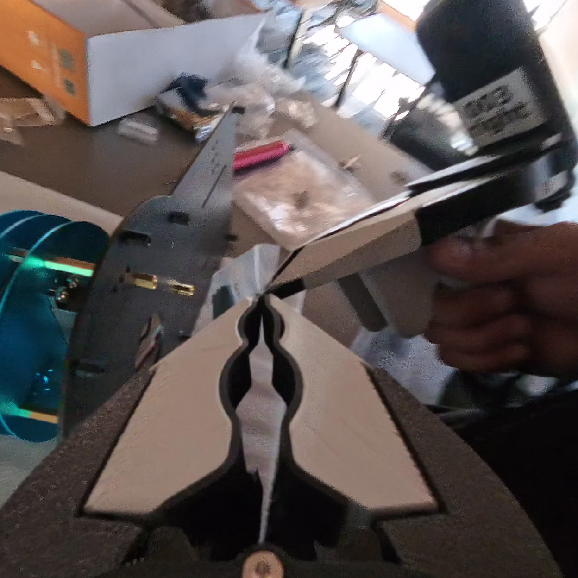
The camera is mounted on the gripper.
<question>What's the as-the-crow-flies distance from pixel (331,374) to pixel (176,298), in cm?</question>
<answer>16.5 centimetres</answer>
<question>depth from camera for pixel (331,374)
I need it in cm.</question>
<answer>9.2 centimetres</answer>
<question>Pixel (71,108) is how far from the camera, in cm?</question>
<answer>41.7 centimetres</answer>
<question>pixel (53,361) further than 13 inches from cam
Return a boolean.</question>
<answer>False</answer>
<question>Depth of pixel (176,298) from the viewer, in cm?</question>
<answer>23.4 centimetres</answer>
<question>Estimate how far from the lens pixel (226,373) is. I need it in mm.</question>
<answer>91 millimetres</answer>
